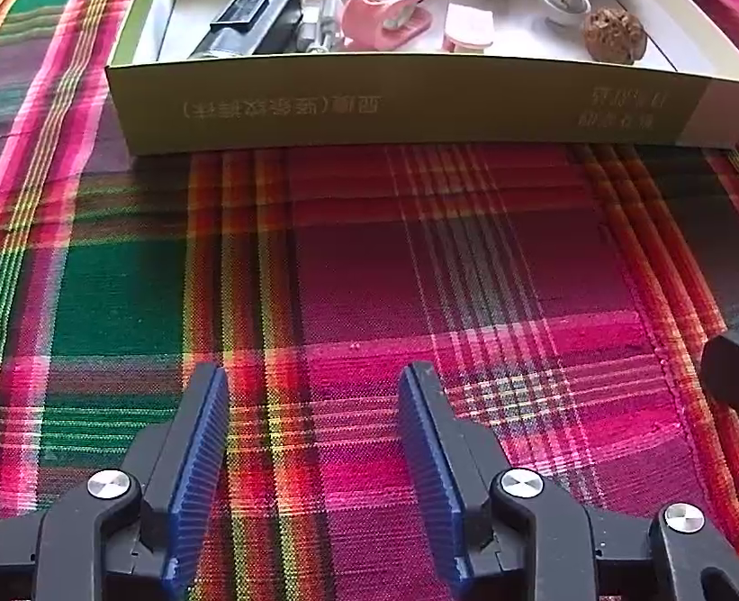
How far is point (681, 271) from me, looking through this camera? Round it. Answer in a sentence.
Point (681, 271) lies at roughly 16cm from the camera.
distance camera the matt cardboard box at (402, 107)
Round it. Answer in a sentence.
Measured from the camera, the matt cardboard box at (402, 107) is 16cm away.
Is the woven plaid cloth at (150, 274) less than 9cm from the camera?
No.
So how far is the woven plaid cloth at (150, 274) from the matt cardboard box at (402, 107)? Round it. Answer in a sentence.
distance from the woven plaid cloth at (150, 274) to the matt cardboard box at (402, 107) is roughly 9cm
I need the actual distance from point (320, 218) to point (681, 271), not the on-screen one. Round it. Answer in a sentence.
Point (320, 218) and point (681, 271) are 12cm apart.
